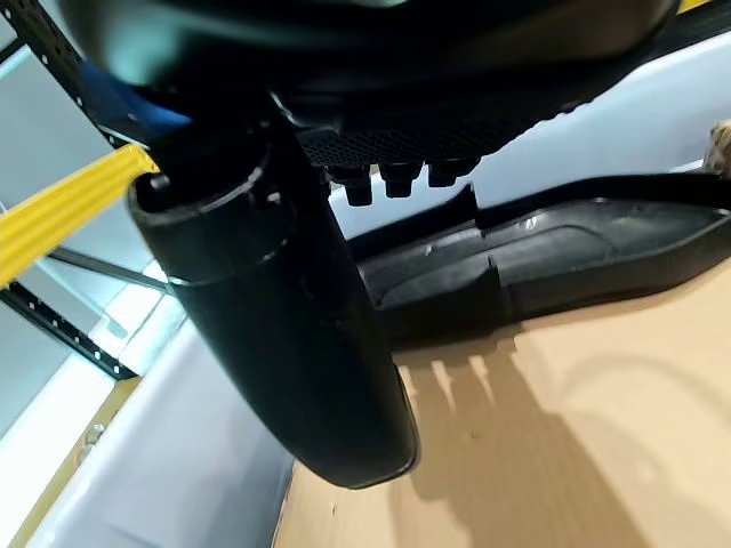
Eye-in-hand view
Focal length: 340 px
The surface at (628, 204) and the surface at (184, 361): which is further from the camera? Return JSON.
=> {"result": "surface at (628, 204)"}
Which lies at a shorter distance from the camera: the surface at (576, 21) or the surface at (613, 209)? Return JSON.
=> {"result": "surface at (576, 21)"}
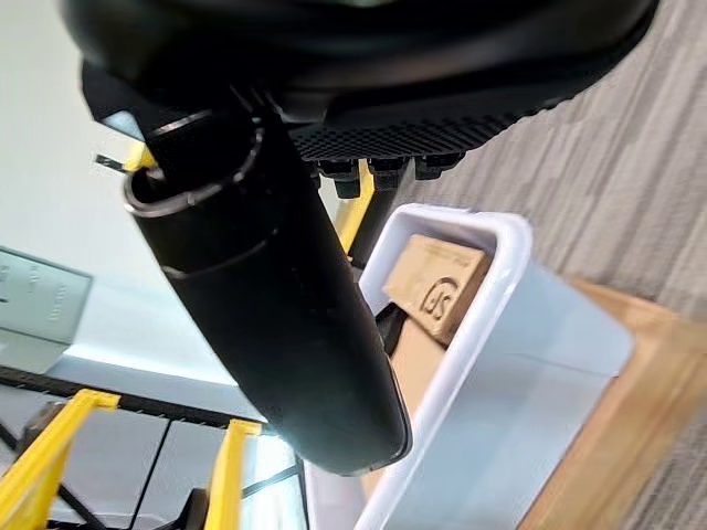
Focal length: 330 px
The surface at (579, 106) and the surface at (688, 436): which is further from the camera? Return JSON.
=> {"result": "surface at (579, 106)"}
Which lies at a shorter distance from the camera: the surface at (556, 120) or the surface at (182, 131)? Return JSON.
=> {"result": "surface at (182, 131)"}
